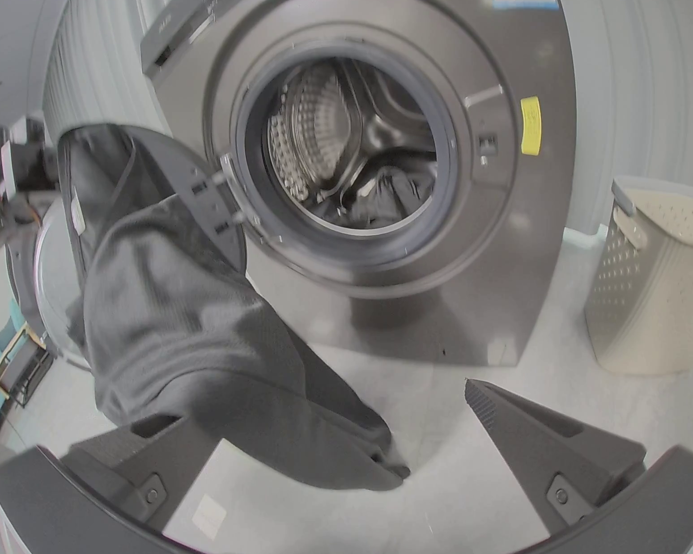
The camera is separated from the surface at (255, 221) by 16.5 in.
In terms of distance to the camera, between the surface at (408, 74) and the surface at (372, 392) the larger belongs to the surface at (372, 392).
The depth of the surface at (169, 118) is 12.5 in.
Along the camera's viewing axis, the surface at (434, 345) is 18.1 in out.
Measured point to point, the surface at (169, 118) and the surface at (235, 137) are 7.0 in apart.
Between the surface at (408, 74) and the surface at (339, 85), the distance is 14.6 in.
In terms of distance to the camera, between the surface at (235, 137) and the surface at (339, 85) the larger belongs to the surface at (339, 85).
